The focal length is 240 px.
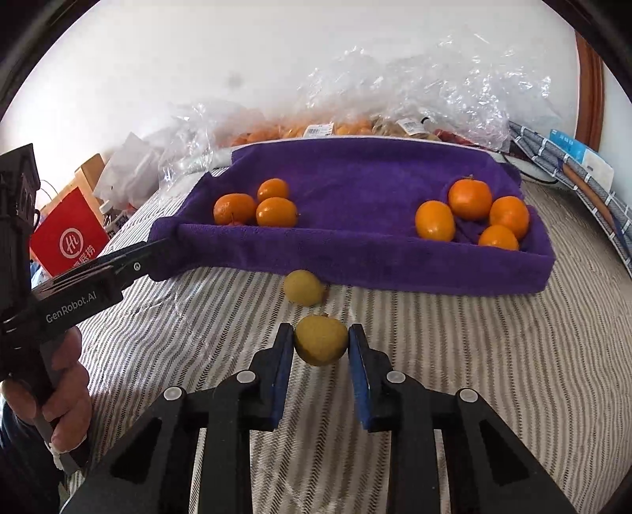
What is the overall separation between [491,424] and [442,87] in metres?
0.447

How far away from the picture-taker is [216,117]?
31.5cm

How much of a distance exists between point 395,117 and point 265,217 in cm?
28.4

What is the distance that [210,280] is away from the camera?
193mm

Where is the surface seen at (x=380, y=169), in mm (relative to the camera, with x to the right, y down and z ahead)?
(73, -121, 272)

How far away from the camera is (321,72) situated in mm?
347

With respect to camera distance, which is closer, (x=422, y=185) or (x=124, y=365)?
(x=124, y=365)

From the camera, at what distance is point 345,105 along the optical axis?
368mm

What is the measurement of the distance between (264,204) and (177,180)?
0.213 metres

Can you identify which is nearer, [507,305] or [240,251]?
[507,305]

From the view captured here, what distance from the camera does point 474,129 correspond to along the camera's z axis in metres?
0.256

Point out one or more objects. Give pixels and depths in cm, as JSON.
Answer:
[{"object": "striped quilt", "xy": [454, 356], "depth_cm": 12.2}, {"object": "yellow fruit", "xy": [321, 340], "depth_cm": 10.7}, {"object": "purple towel", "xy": [356, 253], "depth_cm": 15.3}]

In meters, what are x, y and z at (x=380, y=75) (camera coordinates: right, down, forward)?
(0.107, -0.345, 0.324)

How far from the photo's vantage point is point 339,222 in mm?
212

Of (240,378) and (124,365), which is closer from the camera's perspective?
(240,378)

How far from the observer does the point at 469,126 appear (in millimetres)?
260

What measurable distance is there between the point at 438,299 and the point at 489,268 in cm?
4.1

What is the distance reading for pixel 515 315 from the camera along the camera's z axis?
128mm
